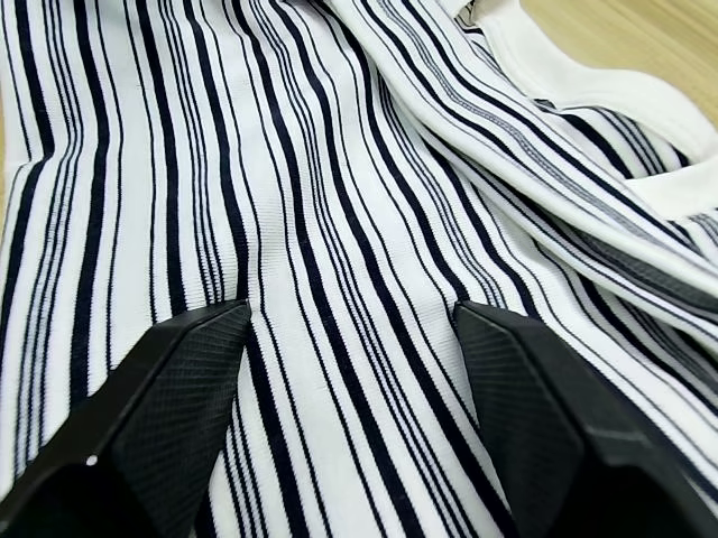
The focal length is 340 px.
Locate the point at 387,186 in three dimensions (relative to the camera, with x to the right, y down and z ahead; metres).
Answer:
(0.010, -0.037, 0.124)

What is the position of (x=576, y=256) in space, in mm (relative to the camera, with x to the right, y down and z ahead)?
(71, -11, 112)

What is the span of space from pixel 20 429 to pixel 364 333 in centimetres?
8.3

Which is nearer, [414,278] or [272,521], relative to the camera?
[272,521]

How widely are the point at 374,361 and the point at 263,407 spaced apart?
3.1 cm

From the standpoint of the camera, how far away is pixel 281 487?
0.08 m

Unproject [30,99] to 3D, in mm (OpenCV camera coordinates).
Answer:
(-120, -70, 122)

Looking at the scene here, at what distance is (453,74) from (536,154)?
0.06 m

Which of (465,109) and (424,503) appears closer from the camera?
(424,503)

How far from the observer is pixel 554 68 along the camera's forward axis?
0.16m

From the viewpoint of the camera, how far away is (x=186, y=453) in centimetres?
6.6

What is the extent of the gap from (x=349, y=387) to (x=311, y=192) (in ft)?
0.22

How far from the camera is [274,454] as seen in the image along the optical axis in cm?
8.1

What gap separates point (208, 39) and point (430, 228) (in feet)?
0.42

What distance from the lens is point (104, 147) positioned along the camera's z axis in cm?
11.9

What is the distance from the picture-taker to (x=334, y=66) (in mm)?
146

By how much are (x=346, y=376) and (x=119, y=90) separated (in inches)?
5.49

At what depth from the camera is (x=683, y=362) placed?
9.4cm

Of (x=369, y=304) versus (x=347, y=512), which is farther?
(x=369, y=304)

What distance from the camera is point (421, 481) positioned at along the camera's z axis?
82mm

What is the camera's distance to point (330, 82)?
142mm
